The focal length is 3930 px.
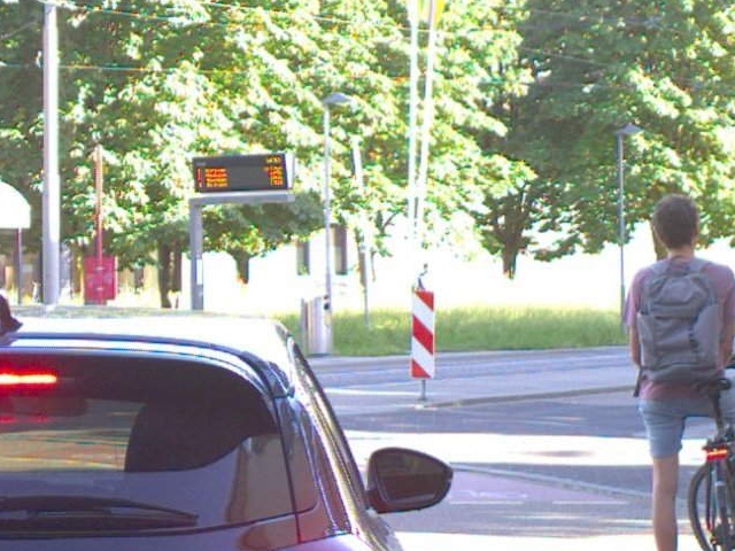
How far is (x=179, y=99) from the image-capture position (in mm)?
75975

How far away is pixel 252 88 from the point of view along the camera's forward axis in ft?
261

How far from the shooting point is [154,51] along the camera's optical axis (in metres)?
75.1

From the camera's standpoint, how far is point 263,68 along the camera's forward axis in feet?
261

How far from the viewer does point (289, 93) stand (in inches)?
3136

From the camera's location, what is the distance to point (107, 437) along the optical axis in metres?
7.30

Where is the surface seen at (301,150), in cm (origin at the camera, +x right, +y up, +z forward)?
(-129, 243, 7723)

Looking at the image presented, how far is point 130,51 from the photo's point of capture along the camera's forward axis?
75.9m

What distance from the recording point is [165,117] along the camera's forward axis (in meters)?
76.2

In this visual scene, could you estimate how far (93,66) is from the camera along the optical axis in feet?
217

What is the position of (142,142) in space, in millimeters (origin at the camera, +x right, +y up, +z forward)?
(-4338, 2560, 76138)
